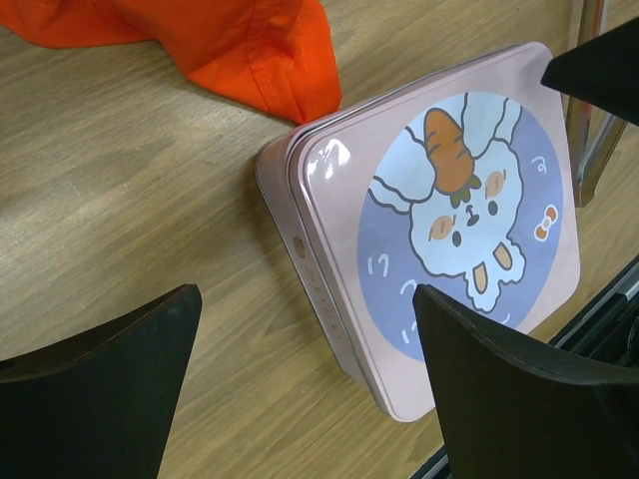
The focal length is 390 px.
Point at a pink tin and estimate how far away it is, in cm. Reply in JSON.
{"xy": [435, 184], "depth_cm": 21.1}
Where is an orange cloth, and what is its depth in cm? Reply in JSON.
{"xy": [261, 54], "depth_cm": 21.3}
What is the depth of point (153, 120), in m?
0.211
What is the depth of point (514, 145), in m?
0.231
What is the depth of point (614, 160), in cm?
38.0
